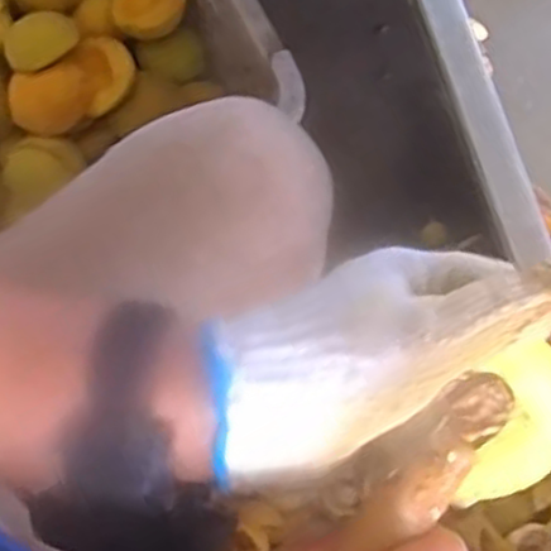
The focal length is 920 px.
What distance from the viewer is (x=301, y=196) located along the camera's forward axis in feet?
1.461

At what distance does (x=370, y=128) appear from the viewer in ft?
2.987

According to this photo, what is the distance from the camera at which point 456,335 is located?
0.282m

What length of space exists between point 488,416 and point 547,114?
22.6 centimetres

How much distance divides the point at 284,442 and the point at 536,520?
0.437 meters

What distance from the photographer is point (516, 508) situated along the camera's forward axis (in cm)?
66.5

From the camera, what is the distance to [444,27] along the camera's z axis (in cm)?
43.3

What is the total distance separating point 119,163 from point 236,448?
198mm

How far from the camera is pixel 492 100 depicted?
42.7cm

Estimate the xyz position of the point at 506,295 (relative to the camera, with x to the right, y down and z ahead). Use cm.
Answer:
(7.2, 0.6, 28.7)

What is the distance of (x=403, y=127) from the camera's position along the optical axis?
901 millimetres

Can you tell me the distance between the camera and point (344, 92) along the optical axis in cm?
92.8

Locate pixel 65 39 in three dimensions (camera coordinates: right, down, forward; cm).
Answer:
(-16.5, -18.5, 71.0)

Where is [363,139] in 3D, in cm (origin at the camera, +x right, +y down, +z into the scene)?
(8.8, -13.7, 90.9)

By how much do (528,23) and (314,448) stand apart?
12.14 inches

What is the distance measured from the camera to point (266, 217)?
0.431 meters

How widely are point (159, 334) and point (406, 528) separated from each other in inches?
3.88

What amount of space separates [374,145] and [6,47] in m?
0.367
